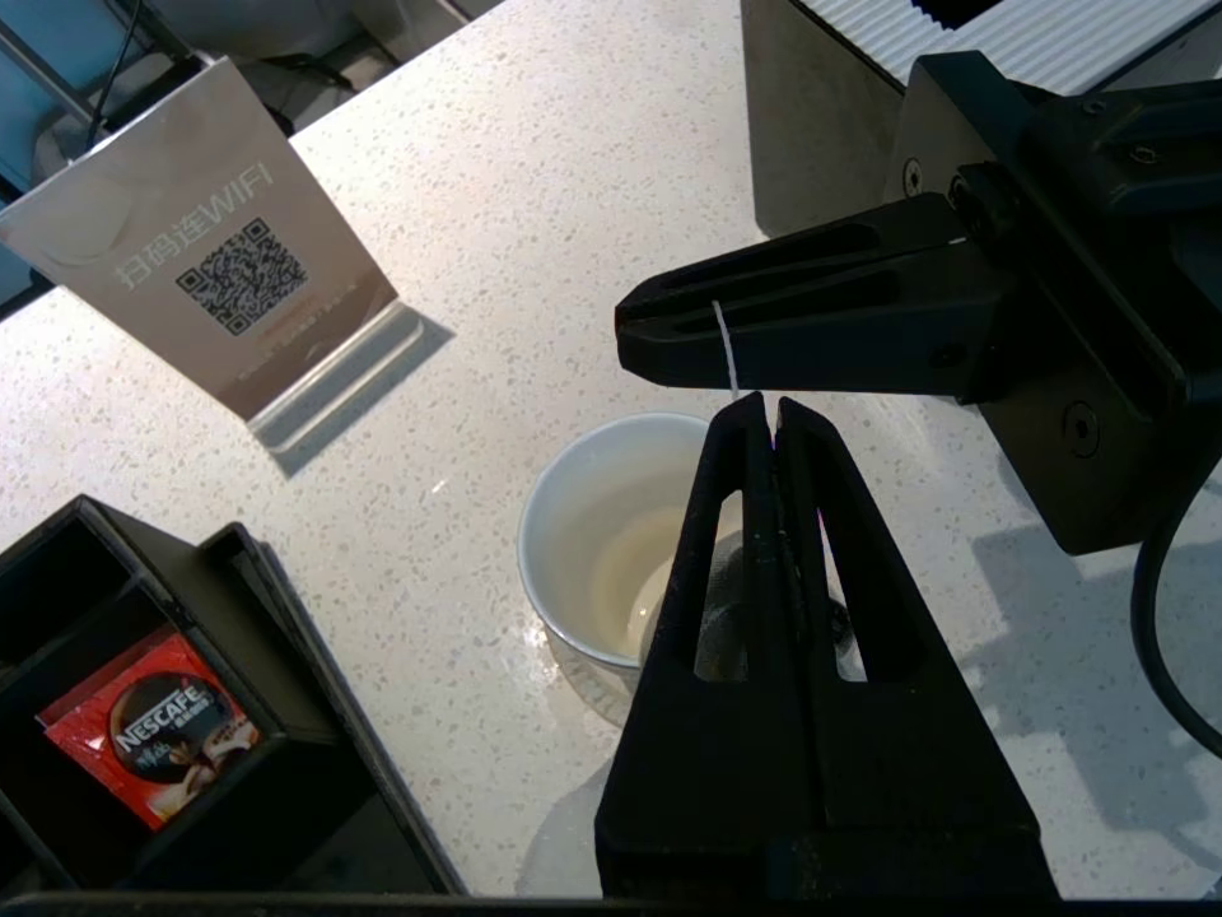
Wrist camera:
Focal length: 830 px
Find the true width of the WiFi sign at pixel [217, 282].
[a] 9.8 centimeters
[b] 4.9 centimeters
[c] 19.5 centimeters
a

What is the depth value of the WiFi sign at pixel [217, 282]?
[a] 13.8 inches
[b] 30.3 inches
a

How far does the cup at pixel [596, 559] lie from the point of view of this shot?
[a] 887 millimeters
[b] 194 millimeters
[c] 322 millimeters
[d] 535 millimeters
c

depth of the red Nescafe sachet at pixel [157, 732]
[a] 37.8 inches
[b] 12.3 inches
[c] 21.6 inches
b

